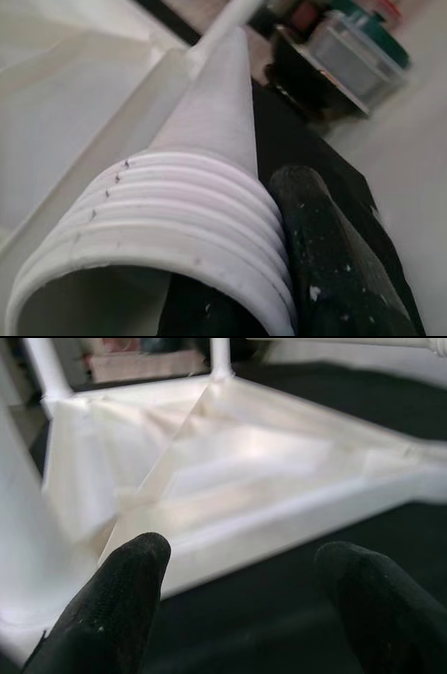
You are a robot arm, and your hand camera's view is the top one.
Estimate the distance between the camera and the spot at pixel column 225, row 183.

6.8 cm.

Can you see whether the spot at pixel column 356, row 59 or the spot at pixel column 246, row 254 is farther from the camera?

The spot at pixel column 356, row 59.

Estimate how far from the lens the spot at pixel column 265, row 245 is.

6.3 cm.

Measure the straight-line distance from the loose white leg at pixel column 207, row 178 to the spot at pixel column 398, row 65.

105.2 cm.

